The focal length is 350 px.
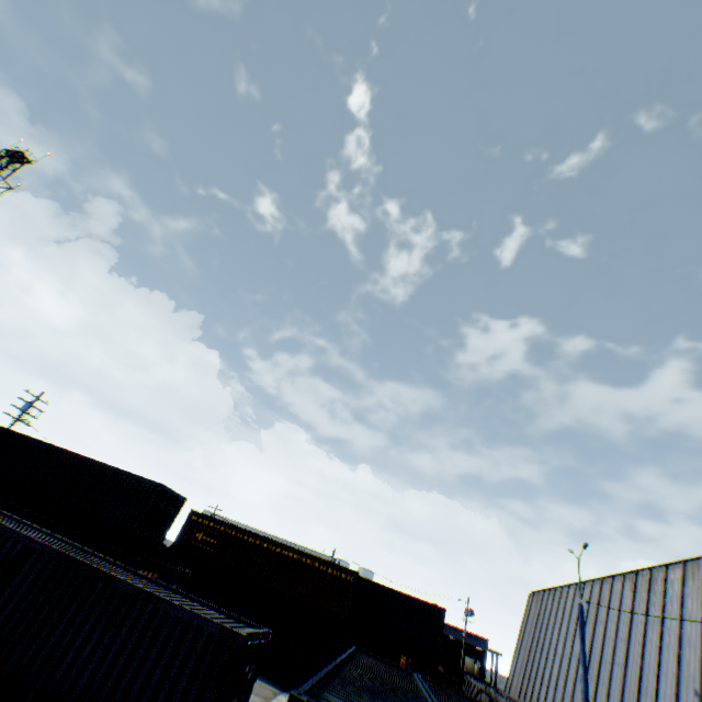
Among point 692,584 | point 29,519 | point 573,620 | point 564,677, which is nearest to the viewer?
point 29,519

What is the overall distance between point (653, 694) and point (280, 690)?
57.9 feet

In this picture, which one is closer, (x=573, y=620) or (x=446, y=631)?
(x=573, y=620)

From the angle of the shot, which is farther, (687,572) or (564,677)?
(564,677)

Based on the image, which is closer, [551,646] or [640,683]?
[640,683]

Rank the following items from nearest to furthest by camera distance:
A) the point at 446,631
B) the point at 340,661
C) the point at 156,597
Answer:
1. the point at 156,597
2. the point at 340,661
3. the point at 446,631

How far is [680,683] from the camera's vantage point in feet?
50.9

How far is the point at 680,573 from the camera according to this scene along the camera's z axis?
18031 millimetres

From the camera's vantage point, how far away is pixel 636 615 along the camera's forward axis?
65.8ft

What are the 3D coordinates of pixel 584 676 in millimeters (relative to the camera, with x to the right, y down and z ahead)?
(10179, 14202, 15328)

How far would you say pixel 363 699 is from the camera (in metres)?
6.67

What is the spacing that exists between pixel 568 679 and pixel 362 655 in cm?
2089

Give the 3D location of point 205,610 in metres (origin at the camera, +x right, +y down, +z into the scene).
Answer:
(-3.89, 6.94, 9.39)

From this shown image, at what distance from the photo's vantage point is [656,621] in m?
18.4

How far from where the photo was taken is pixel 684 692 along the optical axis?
15.1 m

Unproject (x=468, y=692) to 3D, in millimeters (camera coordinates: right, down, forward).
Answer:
(8456, 24503, 25172)

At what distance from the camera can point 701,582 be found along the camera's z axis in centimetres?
1659

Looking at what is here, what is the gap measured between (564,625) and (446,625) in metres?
36.2

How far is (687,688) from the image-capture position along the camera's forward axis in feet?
49.5

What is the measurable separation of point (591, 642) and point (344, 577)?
17196 mm

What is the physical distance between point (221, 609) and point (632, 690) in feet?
73.1

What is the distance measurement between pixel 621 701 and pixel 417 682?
15.7m

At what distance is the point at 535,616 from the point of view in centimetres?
3359
